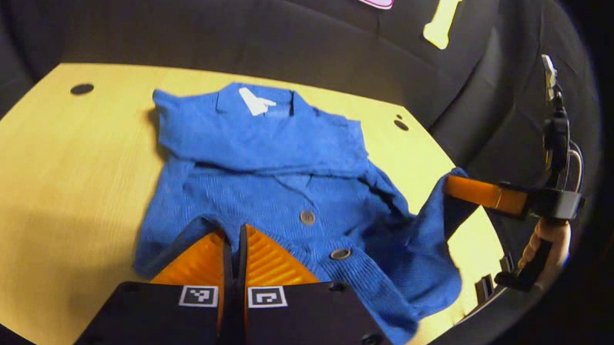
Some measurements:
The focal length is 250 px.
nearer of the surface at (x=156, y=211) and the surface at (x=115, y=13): the surface at (x=156, y=211)
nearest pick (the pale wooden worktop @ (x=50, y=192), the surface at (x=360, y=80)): the pale wooden worktop @ (x=50, y=192)
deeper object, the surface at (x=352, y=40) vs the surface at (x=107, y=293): the surface at (x=352, y=40)
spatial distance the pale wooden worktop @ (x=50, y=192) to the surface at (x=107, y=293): 17.5 cm
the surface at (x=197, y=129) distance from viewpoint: 31.6 cm
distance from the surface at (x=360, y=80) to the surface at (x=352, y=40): 14.4 cm
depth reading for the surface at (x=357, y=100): 70.8 cm
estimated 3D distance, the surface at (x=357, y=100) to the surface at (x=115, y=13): 69.1 cm
